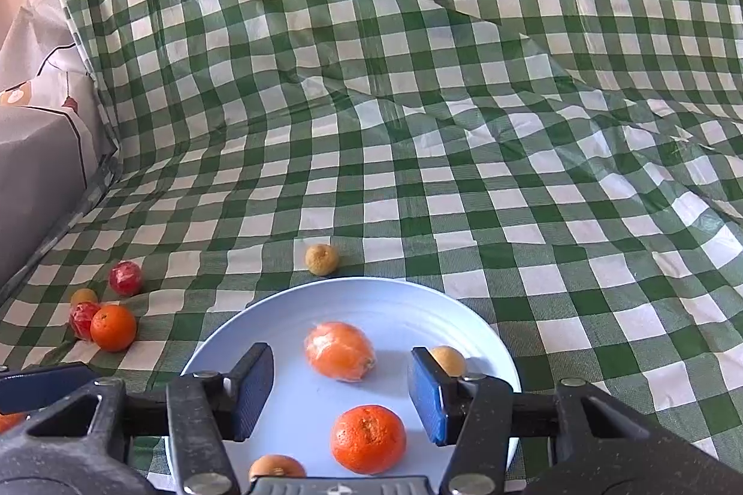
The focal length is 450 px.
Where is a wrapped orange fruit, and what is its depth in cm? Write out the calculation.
Position in the image: (338, 350)
Edges: (305, 339), (374, 362)
Span in pixels = √((374 - 305)² + (362 - 339)²) = 73 px
Physical span ≈ 4.4 cm
Distance from the camera = focal length · physical span / span in pixels = 450 · 4.4 / 73 = 27.1 cm
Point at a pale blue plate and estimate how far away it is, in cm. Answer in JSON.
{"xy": [489, 334], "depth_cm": 25.2}
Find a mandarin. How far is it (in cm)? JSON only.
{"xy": [368, 437], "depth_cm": 20.8}
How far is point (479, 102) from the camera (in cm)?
51.0
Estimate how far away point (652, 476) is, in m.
0.050
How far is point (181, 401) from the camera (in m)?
0.083
